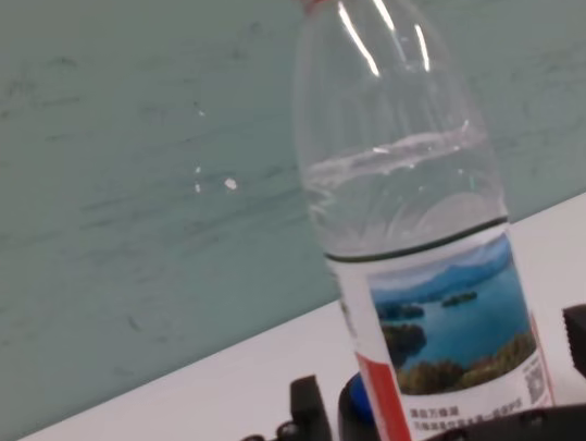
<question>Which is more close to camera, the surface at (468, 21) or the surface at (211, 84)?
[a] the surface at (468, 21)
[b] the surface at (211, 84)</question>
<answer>b</answer>
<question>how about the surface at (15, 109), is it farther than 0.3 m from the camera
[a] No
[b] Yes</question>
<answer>b</answer>
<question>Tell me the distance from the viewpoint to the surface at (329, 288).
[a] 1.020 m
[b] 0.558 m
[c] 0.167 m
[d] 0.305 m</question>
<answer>b</answer>
